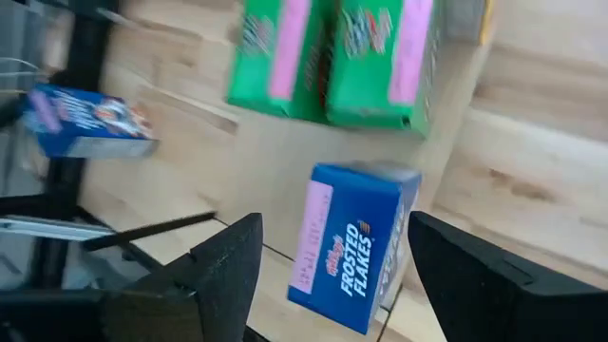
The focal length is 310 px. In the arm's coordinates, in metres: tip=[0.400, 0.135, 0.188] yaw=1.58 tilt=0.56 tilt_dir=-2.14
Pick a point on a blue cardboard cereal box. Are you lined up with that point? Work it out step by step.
Blue cardboard cereal box: at (85, 124)
Going straight down, the gripper lands at: (367, 208)
Offset right in the picture ≈ -0.345 m
Offset up in the picture ≈ 0.055 m
Picture right, in the arm's axes = (cos(yaw), sin(yaw)) = (cos(1.58), sin(1.58)) = (-0.009, 1.000)
Picture up, in the arm's axes = (-sin(yaw), cos(yaw)) = (-1.000, -0.009)
Move = offset right * picture right + offset up * picture up = -0.345 * (-0.009, 1.000) + 0.055 * (-1.000, -0.009) = (-0.052, -0.345) m
Goal = tip + move = (0.400, 0.135) + (-0.052, -0.345) = (0.348, -0.210) m
Distance to move = sqrt((-0.052)^2 + (-0.345)^2) = 0.349 m
Lined up (within 0.02 m)? 0.349 >= 0.02, so no
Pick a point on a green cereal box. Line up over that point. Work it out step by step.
Green cereal box: at (277, 88)
Going straight down, the gripper lands at: (367, 208)
Offset right in the picture ≈ -0.044 m
Offset up in the picture ≈ 0.056 m
Picture right, in the arm's axes = (cos(yaw), sin(yaw)) = (cos(1.58), sin(1.58)) = (-0.009, 1.000)
Picture up, in the arm's axes = (-sin(yaw), cos(yaw)) = (-1.000, -0.009)
Move = offset right * picture right + offset up * picture up = -0.044 * (-0.009, 1.000) + 0.056 * (-1.000, -0.009) = (-0.056, -0.045) m
Goal = tip + move = (0.400, 0.135) + (-0.056, -0.045) = (0.344, 0.090) m
Distance to move = sqrt((-0.056)^2 + (-0.045)^2) = 0.072 m
Lined up to begin with (within 0.02 m)? 0.072 >= 0.02, so no
